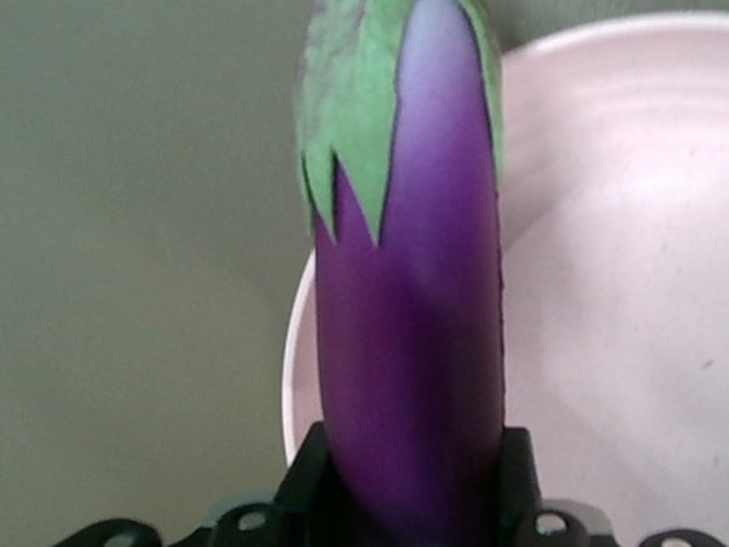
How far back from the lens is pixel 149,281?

About 9.7 inches.

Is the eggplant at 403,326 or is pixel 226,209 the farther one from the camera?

Pixel 226,209, I'd say.

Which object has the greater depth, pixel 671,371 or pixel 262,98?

It would be pixel 262,98.

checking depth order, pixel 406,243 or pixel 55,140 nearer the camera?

Looks like pixel 406,243.

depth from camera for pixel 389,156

Somewhere near 4.9 inches.

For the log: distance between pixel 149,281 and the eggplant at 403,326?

Just about 5.5 inches.

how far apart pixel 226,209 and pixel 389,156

My estimate is 4.7 inches.

